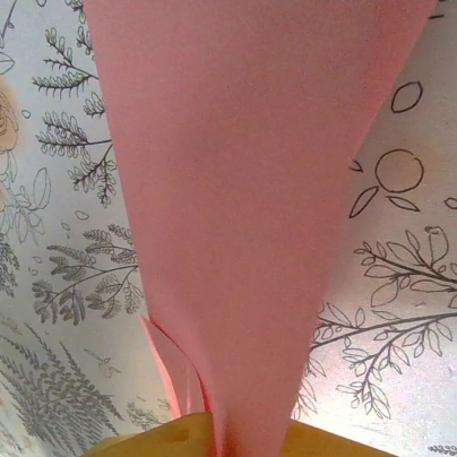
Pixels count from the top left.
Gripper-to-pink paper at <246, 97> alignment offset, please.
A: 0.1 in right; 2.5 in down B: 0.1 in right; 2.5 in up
B
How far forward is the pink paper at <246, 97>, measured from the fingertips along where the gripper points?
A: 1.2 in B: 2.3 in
A
